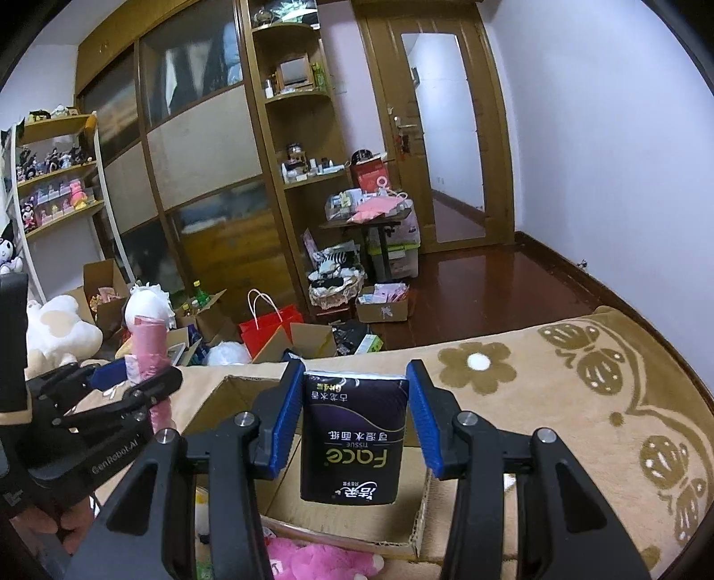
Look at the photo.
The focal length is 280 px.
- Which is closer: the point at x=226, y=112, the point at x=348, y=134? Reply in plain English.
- That would be the point at x=226, y=112.
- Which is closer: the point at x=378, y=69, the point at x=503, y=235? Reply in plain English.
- That would be the point at x=378, y=69.
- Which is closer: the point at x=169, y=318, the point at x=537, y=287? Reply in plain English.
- That would be the point at x=169, y=318.
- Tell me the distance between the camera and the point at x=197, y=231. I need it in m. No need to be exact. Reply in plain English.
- That's 1.3 m.
